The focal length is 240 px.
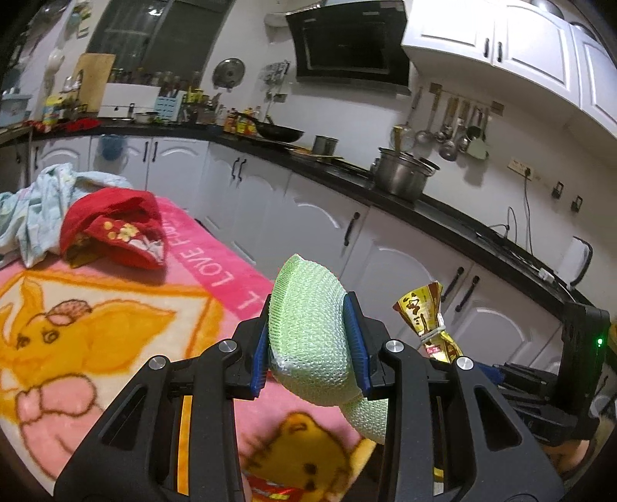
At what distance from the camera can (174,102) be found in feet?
4.800

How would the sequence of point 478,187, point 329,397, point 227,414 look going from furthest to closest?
point 478,187
point 329,397
point 227,414

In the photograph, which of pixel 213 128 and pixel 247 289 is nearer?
pixel 247 289

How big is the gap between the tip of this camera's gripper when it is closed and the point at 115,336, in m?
0.271

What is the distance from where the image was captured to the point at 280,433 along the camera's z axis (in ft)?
0.634

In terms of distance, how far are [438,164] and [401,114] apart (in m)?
0.362

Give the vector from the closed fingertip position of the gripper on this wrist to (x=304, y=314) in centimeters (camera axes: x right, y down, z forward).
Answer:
(-0.2, -0.4, -2.8)

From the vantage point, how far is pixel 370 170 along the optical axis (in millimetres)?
1275

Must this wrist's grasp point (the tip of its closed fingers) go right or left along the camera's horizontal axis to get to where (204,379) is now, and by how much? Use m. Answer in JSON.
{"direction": "left", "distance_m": 0.031}

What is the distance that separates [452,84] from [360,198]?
37.48 inches

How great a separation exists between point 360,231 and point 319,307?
72.9cm

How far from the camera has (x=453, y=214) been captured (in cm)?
104.0

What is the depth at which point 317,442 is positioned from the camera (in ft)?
0.627

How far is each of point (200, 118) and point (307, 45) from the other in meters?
1.032

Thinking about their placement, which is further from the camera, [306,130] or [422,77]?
[306,130]

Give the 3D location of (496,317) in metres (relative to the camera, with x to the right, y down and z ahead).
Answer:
(0.566, 0.216, 0.525)

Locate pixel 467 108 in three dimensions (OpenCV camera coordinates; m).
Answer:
(0.834, -0.717, 0.879)

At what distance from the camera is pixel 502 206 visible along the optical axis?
86.7 cm

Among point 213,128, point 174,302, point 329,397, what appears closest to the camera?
point 329,397

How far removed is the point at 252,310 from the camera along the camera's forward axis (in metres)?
0.363

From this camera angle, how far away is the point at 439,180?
1.081 metres

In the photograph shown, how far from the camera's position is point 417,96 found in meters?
1.045

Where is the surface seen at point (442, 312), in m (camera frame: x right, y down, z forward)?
(0.426, 0.210, 0.644)

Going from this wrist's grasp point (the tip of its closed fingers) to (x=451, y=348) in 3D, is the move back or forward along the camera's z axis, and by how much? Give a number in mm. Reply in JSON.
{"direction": "forward", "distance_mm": 48}

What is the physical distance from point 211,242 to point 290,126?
1.466 meters

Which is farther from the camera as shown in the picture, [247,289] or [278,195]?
[278,195]

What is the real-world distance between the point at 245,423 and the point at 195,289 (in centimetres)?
23.3
